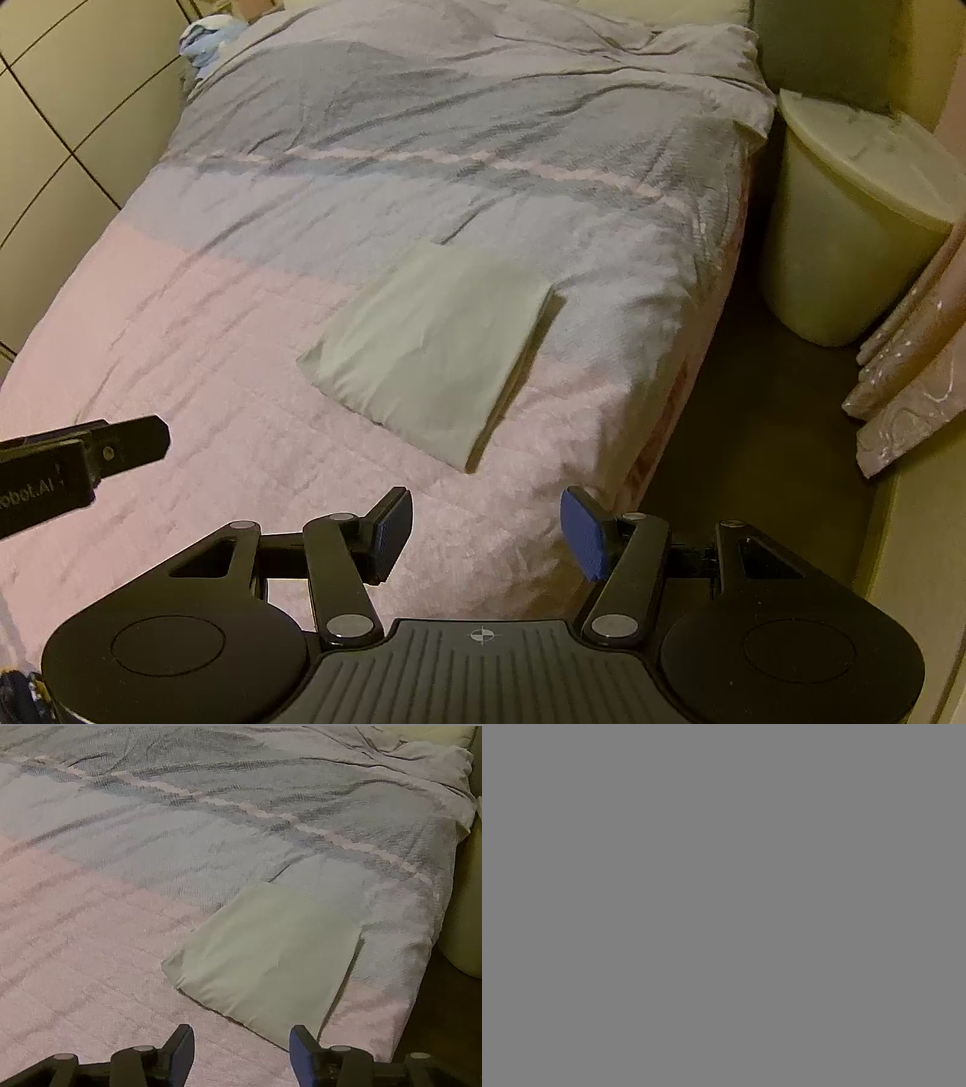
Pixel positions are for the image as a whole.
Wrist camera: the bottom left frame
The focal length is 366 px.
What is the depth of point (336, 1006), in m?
0.467
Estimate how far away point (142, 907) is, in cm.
55.0
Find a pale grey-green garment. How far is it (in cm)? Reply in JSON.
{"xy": [269, 957], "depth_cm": 49.0}
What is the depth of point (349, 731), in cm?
83.8
